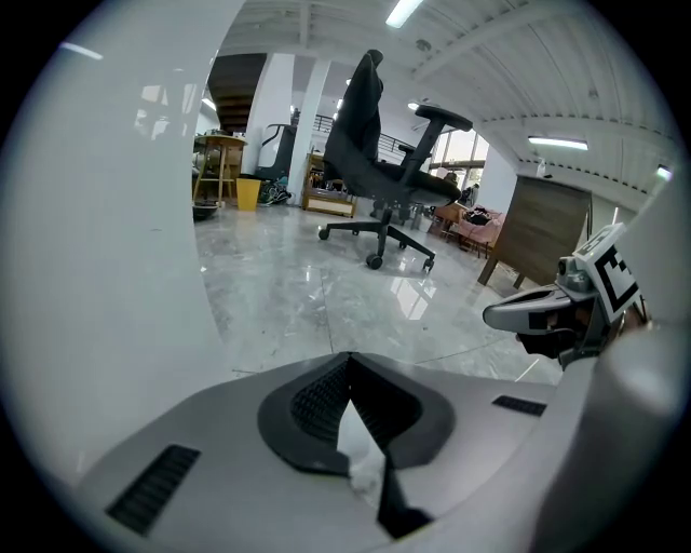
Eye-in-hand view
point (x=224, y=365) depth from viewpoint: 18.7 cm
point (x=283, y=193) depth from viewpoint: 201.3 cm
point (x=282, y=350) depth from viewpoint: 27.0 cm
point (x=234, y=213) depth from viewpoint: 115.4 cm
point (x=321, y=125) depth from viewpoint: 532.4 cm
